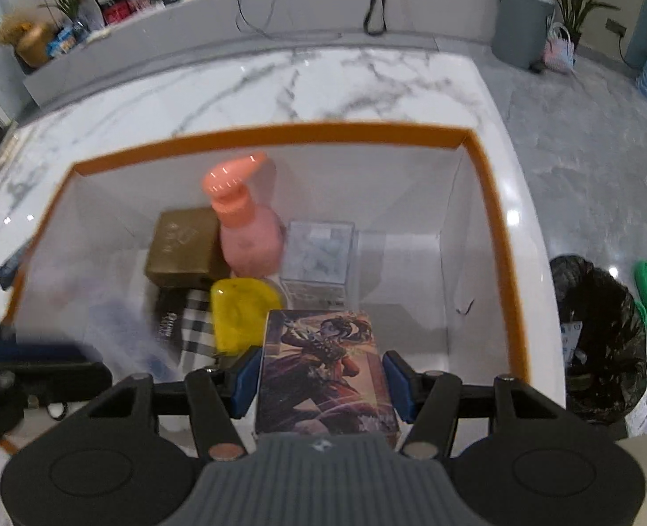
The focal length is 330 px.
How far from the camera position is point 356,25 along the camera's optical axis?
1325 millimetres

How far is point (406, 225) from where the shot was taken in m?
0.258

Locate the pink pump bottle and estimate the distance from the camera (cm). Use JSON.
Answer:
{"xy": [248, 232], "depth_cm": 21.9}

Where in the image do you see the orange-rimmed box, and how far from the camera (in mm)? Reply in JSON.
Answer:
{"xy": [286, 134], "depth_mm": 188}

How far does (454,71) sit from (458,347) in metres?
0.416

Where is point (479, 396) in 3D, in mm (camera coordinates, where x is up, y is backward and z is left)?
(-38, -83, -45)

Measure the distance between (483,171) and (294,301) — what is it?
153 mm

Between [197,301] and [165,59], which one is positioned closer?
[197,301]

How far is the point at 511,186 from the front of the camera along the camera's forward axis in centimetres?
29.1

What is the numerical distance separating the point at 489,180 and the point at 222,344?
0.192 m

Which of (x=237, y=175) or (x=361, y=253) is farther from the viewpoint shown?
(x=361, y=253)

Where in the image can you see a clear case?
[319, 258]

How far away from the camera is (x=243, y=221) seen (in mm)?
213

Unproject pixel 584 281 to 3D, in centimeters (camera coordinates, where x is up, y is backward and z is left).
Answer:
(-2.4, -40.7, -41.4)

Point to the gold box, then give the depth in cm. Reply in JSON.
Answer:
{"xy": [182, 249], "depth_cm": 23.3}

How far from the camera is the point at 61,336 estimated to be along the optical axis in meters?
0.194

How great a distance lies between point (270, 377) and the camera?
0.409 ft

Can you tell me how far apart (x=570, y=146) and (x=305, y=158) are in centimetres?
116.9

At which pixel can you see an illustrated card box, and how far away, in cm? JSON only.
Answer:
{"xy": [323, 369], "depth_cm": 12.9}

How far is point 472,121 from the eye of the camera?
0.346 metres

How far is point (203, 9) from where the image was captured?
49.00 inches

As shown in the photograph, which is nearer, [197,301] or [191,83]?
[197,301]
